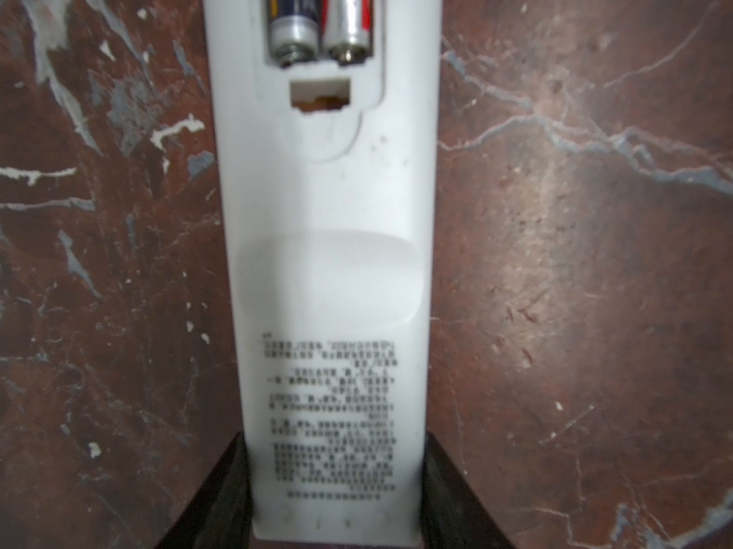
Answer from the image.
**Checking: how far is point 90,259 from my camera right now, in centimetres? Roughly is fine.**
About 9 cm from the camera.

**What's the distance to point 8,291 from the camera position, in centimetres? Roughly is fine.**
About 9 cm from the camera.

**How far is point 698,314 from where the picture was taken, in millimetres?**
It's roughly 88 mm from the lens.

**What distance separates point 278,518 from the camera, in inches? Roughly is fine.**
The camera is 3 in from point 278,518.

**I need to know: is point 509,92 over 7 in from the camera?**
No

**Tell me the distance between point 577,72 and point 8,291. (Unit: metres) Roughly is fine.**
About 0.18 m apart.

